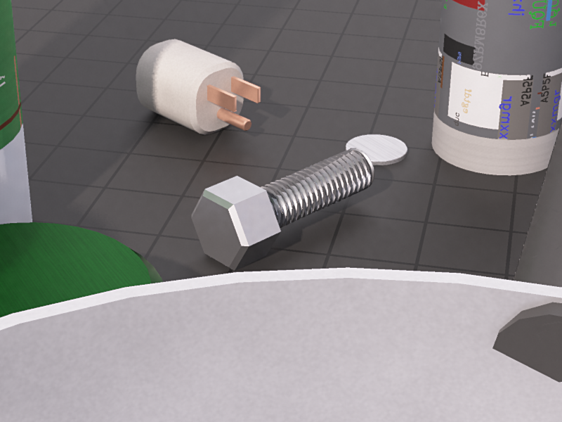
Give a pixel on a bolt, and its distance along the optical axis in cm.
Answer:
(258, 214), 41.1 cm

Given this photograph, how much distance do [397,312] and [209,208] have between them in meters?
0.221

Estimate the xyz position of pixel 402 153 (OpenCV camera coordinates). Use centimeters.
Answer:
(4.7, -2.2, 49.1)

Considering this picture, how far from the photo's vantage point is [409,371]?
20.1 centimetres

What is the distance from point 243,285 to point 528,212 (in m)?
0.279

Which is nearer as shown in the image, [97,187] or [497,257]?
[497,257]

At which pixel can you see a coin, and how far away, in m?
(379, 148), 0.495 m

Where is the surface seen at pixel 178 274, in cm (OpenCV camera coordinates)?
(-3.4, 2.1, 41.5)

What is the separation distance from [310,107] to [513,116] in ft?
0.327

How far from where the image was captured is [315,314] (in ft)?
0.646

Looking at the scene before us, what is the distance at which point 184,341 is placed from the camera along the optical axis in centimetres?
19.5

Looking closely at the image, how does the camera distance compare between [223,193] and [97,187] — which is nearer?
[223,193]

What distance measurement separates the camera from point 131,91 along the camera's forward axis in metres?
0.548

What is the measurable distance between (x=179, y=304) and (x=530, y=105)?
0.986 feet

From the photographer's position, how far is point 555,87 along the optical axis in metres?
0.469

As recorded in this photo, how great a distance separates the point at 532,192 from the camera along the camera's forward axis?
0.468 meters

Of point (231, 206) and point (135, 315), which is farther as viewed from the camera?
point (231, 206)

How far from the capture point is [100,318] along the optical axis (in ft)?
0.618

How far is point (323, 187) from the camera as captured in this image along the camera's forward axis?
1.427ft
